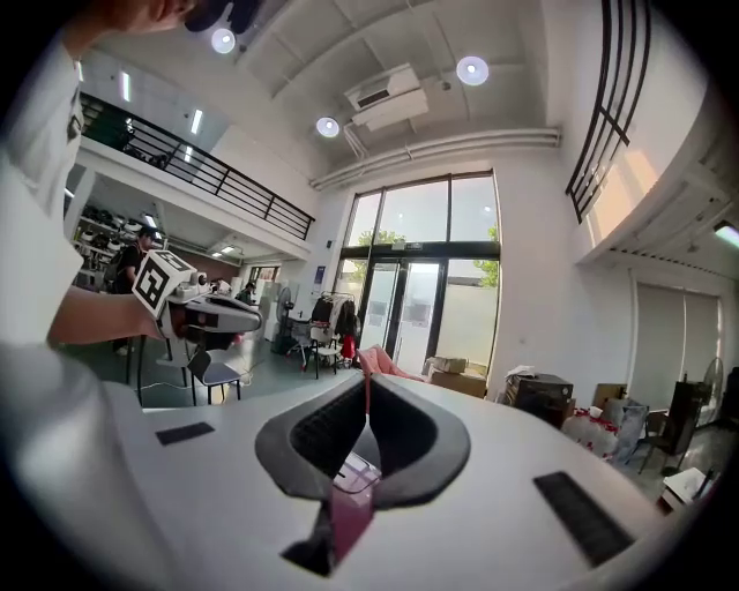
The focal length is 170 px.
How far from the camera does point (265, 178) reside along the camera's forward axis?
3609mm

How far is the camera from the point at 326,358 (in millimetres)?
3291

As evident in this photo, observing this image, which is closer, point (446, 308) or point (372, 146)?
point (446, 308)

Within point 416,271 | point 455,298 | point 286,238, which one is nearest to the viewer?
point 455,298

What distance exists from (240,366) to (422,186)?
515.3 centimetres

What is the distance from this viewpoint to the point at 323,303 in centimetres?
373.9

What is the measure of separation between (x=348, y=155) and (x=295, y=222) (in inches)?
107.01

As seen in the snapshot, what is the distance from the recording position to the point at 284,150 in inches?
147.81

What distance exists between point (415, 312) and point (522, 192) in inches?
116.22

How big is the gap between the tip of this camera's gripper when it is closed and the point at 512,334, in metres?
2.860

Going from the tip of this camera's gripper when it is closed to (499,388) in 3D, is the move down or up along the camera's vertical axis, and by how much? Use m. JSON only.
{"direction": "down", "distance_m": 1.344}

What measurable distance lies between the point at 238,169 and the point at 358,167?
2.956 meters

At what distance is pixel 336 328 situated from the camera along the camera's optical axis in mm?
3272

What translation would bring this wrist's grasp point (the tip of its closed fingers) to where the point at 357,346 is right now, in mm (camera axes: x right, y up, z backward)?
(-268, -1138, -3475)

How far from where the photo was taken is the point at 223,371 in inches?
48.31

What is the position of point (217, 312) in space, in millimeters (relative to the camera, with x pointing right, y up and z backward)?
(-187, -27, -174)

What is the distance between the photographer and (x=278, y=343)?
3543 millimetres

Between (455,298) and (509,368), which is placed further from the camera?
(455,298)

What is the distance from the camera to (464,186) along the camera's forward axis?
312.1 cm

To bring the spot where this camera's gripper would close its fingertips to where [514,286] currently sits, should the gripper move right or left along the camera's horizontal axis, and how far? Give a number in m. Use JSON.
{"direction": "right", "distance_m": 2.130}

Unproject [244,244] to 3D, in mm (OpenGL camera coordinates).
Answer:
(-3909, 1440, -4642)

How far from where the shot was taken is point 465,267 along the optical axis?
2.855 metres

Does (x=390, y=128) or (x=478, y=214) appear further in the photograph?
(x=390, y=128)

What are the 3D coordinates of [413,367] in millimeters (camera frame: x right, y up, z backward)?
(780, -1384, -2934)

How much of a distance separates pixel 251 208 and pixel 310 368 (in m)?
3.878

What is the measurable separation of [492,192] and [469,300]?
7.391 ft

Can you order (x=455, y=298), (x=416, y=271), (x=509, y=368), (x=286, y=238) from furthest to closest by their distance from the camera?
(x=286, y=238), (x=416, y=271), (x=455, y=298), (x=509, y=368)
